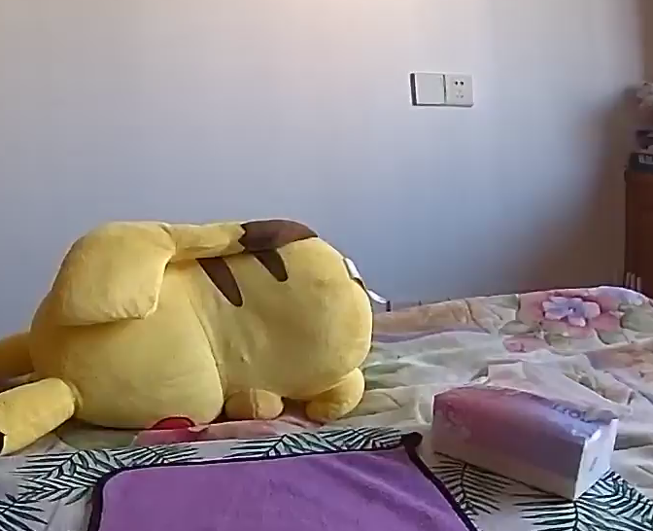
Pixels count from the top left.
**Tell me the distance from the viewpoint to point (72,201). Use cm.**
Looks like 170.3 cm.

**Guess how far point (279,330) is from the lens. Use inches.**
30.8 in.

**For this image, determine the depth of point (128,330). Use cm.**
Maybe 72.0 cm.

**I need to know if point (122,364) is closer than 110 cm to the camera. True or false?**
true

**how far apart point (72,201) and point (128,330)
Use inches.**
Somewhere around 43.0 in.

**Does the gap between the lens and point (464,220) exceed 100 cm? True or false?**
true

